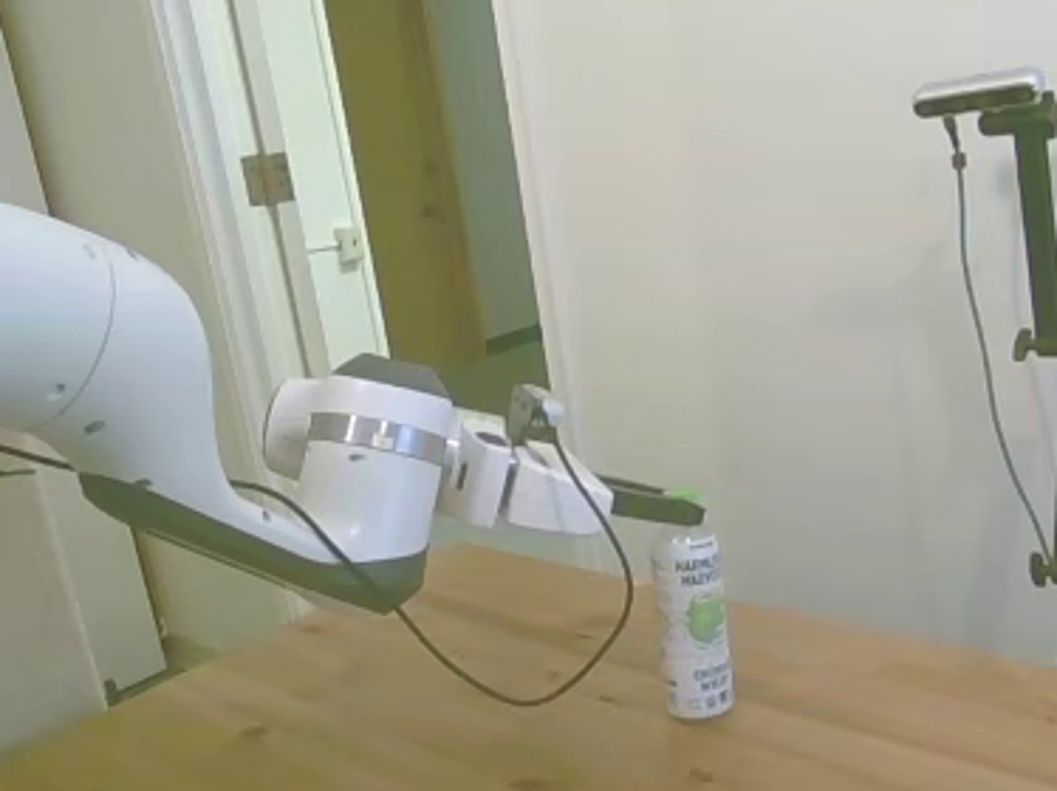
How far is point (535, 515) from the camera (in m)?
0.820
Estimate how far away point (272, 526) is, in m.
0.681
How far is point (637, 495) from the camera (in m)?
0.907
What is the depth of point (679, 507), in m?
0.925
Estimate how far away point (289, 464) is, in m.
0.835
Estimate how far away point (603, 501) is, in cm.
82.8
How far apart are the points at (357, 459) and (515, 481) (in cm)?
12.7
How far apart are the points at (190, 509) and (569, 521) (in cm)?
28.2
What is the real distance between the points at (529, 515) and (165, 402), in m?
0.297
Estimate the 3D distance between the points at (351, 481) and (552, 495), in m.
0.150
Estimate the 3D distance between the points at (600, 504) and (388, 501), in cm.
16.1
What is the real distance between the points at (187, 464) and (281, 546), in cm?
9.3
